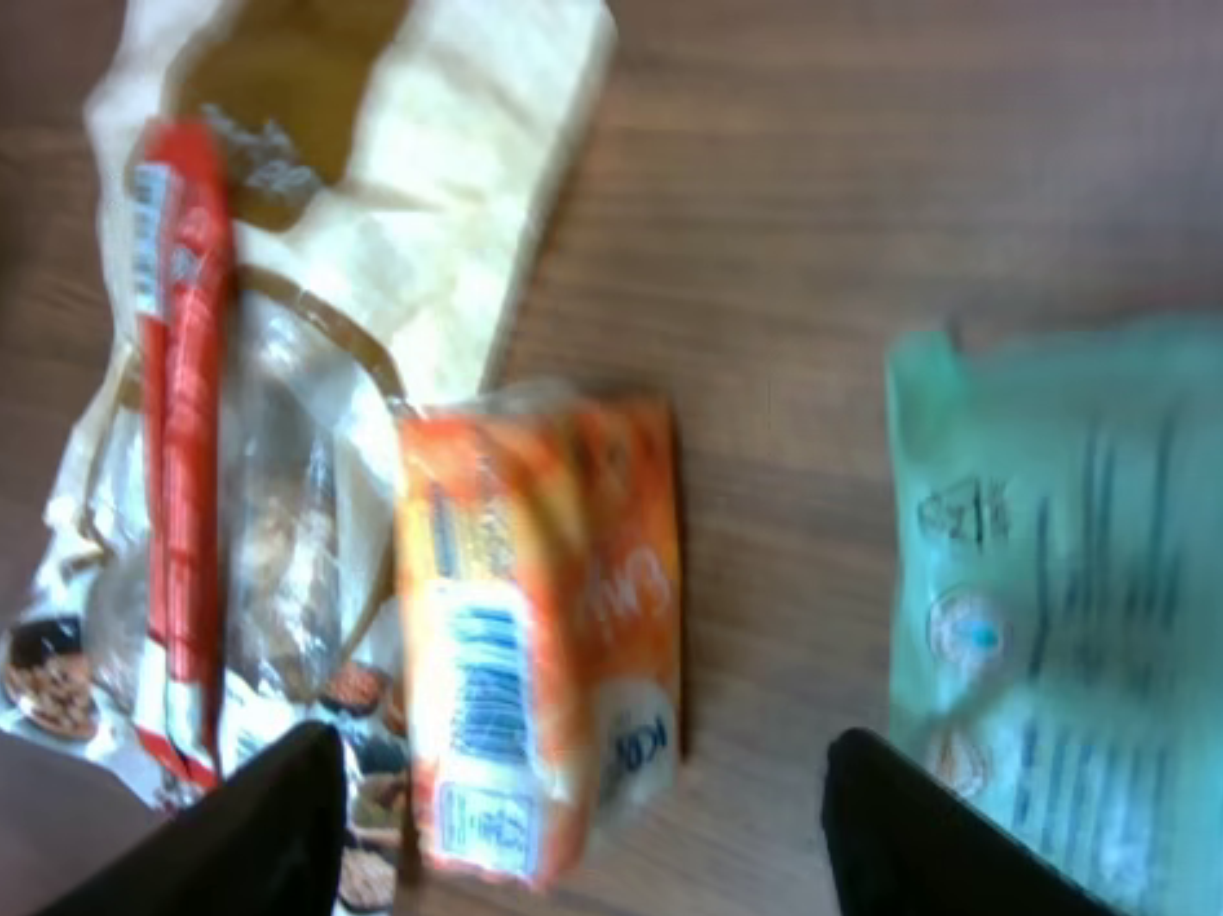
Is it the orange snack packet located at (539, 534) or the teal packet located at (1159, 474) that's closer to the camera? the teal packet
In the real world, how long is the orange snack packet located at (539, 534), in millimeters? About 71 mm, I think.
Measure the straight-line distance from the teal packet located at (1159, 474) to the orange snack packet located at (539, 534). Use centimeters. Just about 8.1 cm.
